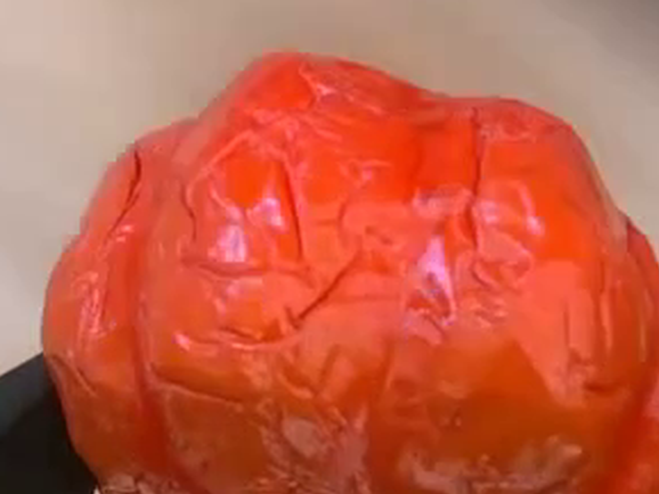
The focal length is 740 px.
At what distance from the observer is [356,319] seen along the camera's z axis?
6.7 centimetres

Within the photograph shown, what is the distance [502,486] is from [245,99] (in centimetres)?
4.5

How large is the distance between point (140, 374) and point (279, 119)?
0.094 ft

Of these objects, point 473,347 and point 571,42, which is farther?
point 571,42

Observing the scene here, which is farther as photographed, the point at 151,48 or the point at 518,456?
the point at 151,48

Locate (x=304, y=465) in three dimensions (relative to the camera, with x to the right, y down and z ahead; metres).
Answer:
(-0.002, 0.021, 0.070)

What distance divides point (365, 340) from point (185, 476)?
24 millimetres

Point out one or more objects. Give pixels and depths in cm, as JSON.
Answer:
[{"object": "red pepper", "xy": [365, 340], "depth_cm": 6.7}]

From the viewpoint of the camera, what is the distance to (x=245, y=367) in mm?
67

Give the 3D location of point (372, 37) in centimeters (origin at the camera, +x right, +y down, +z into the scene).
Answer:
(0.9, -4.4, 15.5)

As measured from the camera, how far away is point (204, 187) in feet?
0.23

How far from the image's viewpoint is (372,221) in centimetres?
6.9

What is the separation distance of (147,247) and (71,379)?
0.056 feet

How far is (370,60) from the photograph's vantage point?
15.6cm

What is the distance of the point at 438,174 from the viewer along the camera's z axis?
0.07m

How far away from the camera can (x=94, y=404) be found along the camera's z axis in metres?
0.08

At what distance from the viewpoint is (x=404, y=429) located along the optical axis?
6.7cm

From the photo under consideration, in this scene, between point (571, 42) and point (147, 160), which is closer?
point (147, 160)
